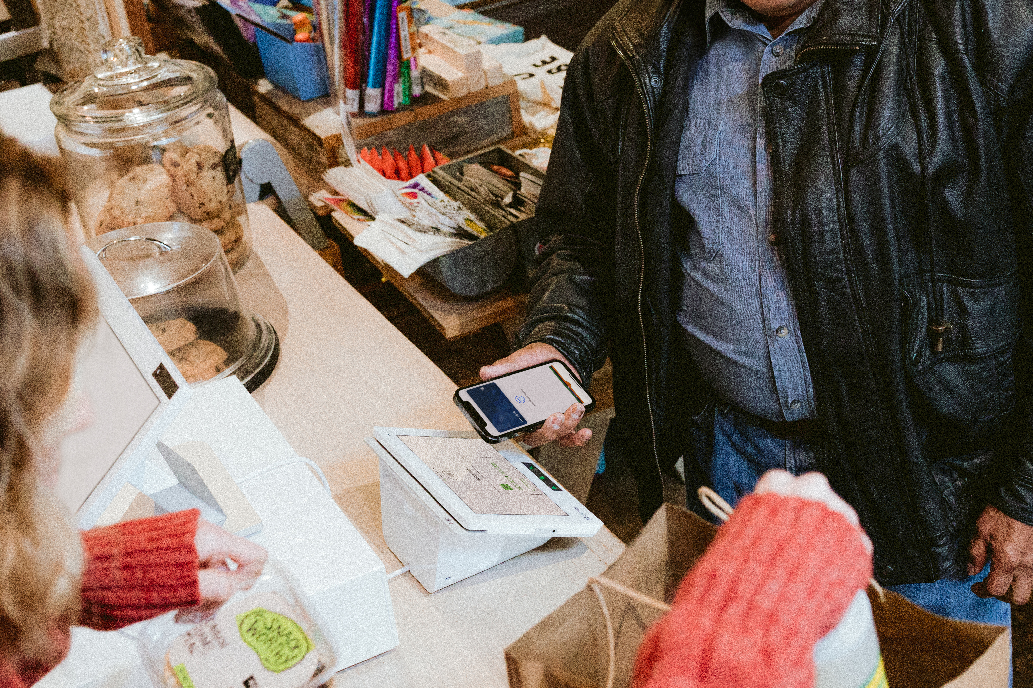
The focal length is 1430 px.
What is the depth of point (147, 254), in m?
1.312
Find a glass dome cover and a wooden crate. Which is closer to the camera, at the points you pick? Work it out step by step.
Glass dome cover: pixel (189, 301), depth ≈ 127.1 cm
Wooden crate: pixel (393, 127), depth ≈ 165.8 cm
Comparison: 127.1 < 165.8
Closer to the camera: glass dome cover
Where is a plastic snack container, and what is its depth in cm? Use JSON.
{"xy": [245, 672], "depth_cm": 82.5}
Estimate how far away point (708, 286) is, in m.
1.095
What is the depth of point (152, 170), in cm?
140.1
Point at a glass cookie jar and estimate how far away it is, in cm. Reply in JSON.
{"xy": [152, 147], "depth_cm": 139.9}
